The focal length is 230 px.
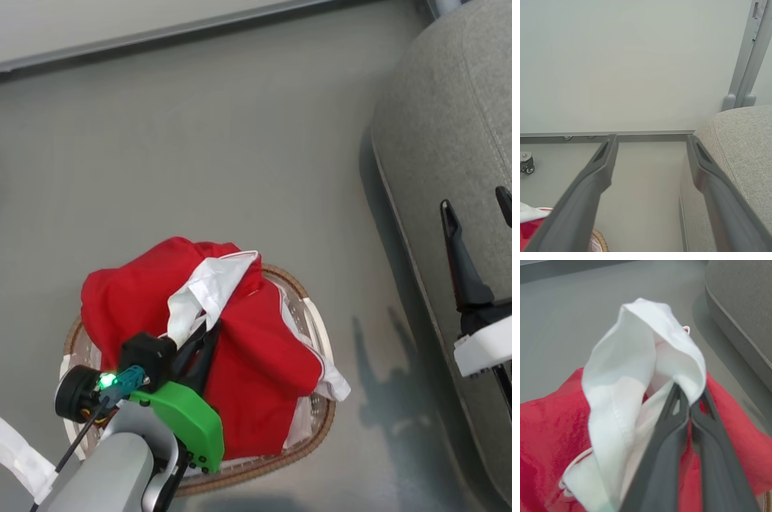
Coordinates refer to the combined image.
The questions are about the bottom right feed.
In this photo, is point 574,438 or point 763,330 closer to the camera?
point 574,438

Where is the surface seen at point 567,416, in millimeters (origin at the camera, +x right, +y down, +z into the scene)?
(-81, 32, 262)

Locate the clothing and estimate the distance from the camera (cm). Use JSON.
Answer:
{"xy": [521, 447], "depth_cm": 24.9}

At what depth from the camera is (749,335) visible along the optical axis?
0.394 metres

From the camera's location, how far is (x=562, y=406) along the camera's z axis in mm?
264

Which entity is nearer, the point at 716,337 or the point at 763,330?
the point at 763,330

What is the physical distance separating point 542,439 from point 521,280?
0.463m

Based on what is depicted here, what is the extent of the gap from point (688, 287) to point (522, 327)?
0.410 meters

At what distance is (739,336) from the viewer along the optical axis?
16.85 inches

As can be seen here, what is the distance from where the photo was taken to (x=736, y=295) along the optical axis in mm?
385

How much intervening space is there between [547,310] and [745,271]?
1.360 ft

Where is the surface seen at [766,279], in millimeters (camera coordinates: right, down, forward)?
(184, -163, 319)

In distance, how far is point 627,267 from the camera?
2.026 feet

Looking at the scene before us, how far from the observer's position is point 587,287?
22.41 inches

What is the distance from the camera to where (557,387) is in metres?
0.454

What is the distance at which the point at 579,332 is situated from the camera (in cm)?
51.0

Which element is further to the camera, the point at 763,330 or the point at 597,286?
the point at 597,286

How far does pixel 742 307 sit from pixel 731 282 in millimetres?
48
